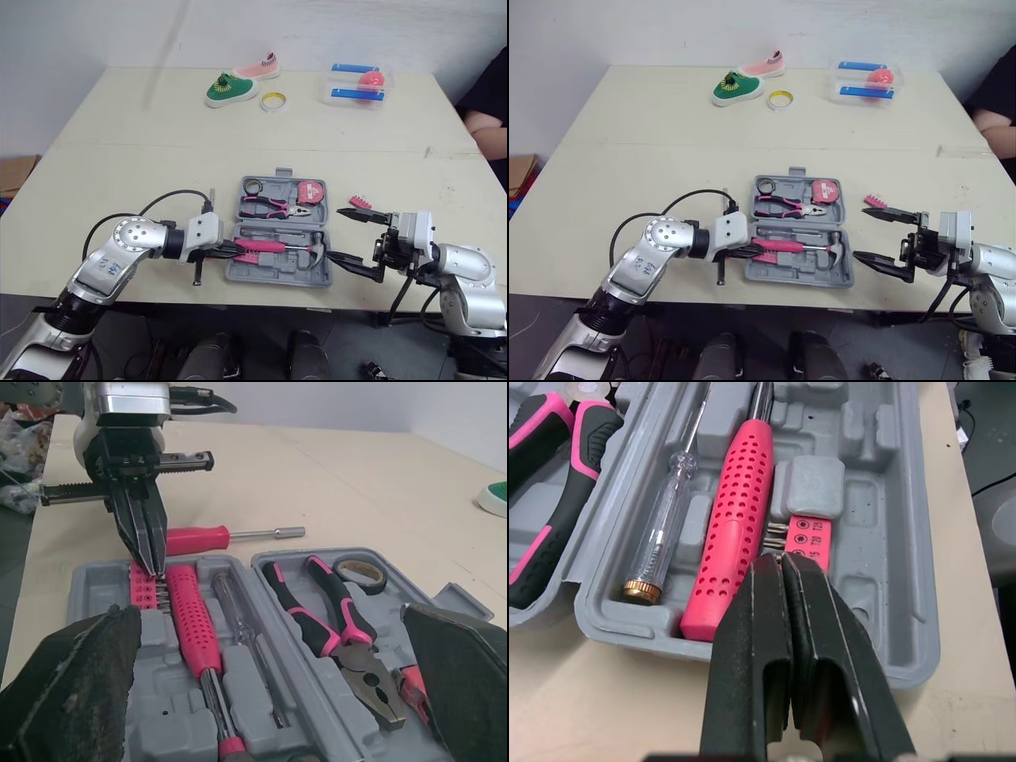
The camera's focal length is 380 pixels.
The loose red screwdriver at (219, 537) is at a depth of thirty-three centimetres.
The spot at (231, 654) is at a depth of twenty-two centimetres.
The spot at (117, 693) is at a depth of eight centimetres.
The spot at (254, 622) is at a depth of twenty-four centimetres.
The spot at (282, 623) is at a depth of twenty-four centimetres.
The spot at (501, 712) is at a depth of six centimetres.
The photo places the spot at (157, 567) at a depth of twenty-six centimetres.
